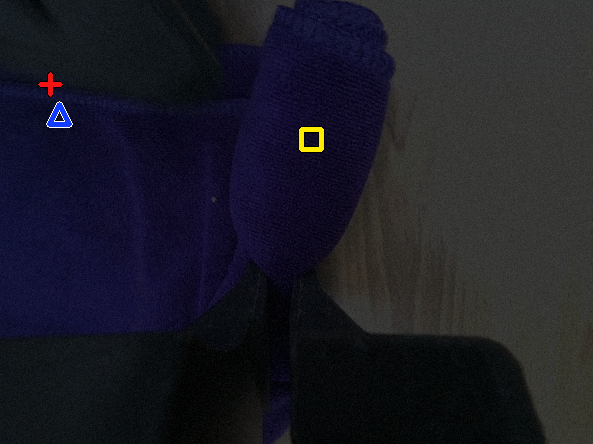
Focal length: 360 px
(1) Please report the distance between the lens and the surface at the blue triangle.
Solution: 15.2cm
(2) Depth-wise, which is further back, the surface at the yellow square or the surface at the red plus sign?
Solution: the surface at the red plus sign
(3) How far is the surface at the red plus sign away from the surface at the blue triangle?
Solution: 1.3cm
